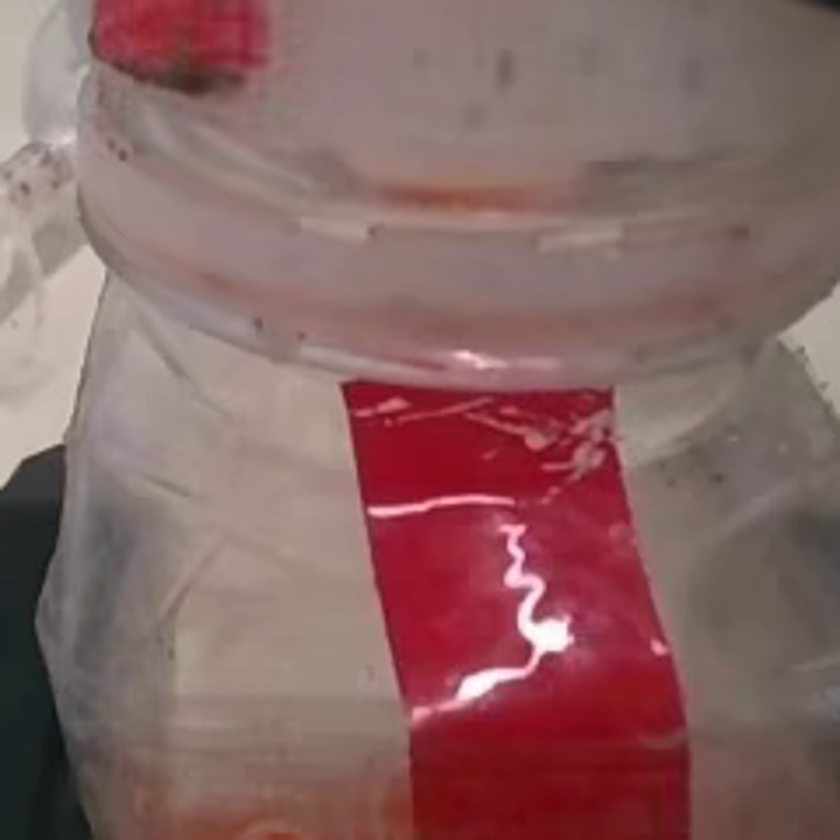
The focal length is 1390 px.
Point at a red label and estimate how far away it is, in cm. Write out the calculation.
Position in the image: (537, 677)
Opposite edges: (414, 786), (686, 755)
Span in pixels = √((686 - 414)² + (786 - 755)²) = 274 px
Actual span ≈ 1.1 cm
Distance from the camera = focal length · actual span / span in pixels = 1390 · 1.1 / 274 = 5.6 cm
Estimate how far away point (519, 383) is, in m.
0.061
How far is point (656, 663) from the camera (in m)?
0.057
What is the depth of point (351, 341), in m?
0.061
